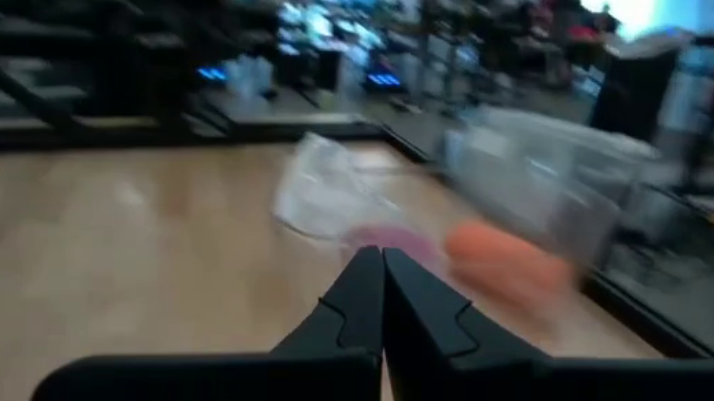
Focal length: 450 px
The depth of the point at column 113, row 284 is 14 inches.
Looking through the camera, the point at column 530, row 275 is about 15 inches away.
The Euclidean distance from the point at column 556, row 61 to the point at column 113, row 284 measures 201 inches.
Out of the point at column 219, row 21 and the point at column 253, row 124, the one further from the camera is the point at column 253, row 124.
The point at column 556, row 61 appears at a camera distance of 184 inches.
In camera coordinates, the point at column 205, row 114 has a depth of 28 inches.
The distance of the point at column 205, row 114 from the point at column 584, row 11 is about 188 inches.
